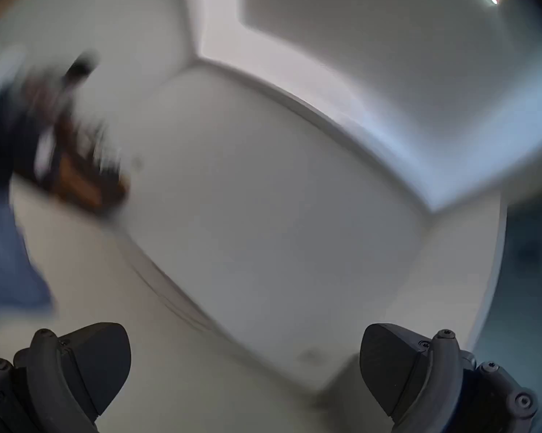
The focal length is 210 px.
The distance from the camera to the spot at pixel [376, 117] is 172 centimeters.
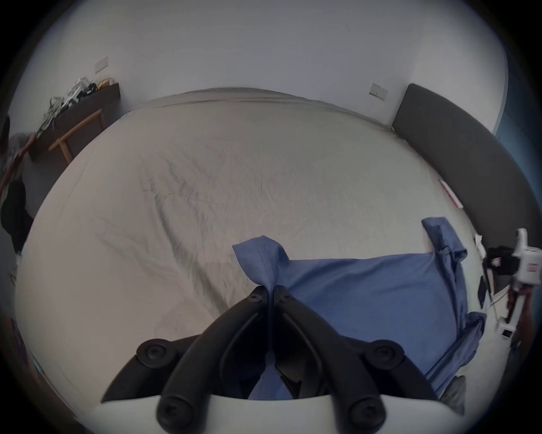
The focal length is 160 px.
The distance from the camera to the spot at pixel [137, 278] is 15 centimeters.
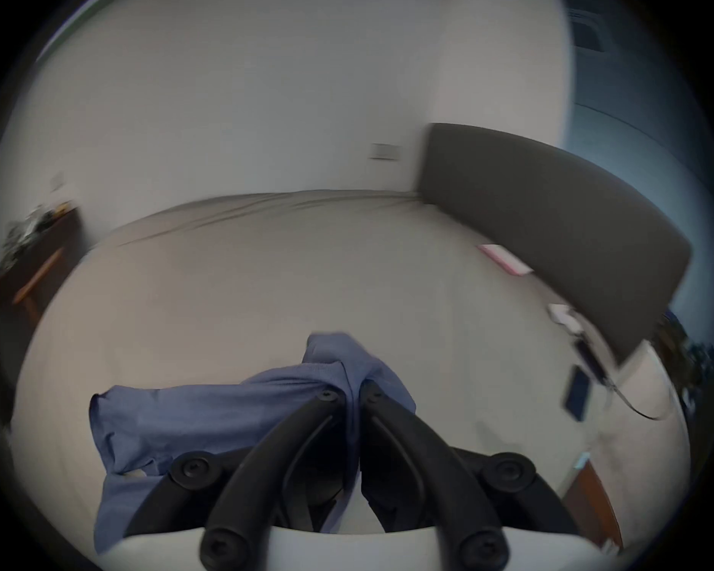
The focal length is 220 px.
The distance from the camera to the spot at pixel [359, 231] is 74 centimeters.
